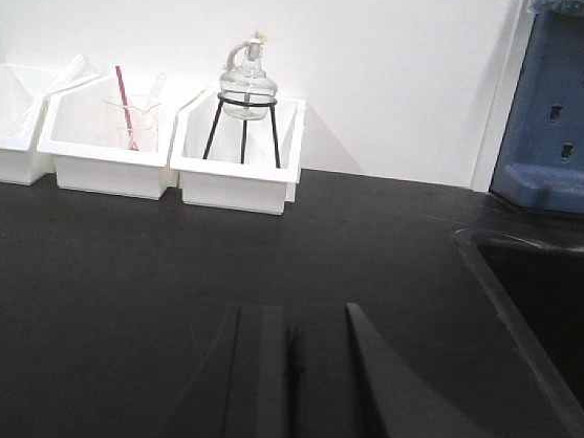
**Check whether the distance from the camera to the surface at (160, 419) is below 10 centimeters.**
no

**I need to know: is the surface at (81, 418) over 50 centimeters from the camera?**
no

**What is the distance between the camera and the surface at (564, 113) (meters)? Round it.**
0.81 meters

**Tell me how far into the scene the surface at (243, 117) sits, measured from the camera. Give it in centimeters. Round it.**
69 centimeters

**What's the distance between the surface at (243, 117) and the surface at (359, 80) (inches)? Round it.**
9 inches

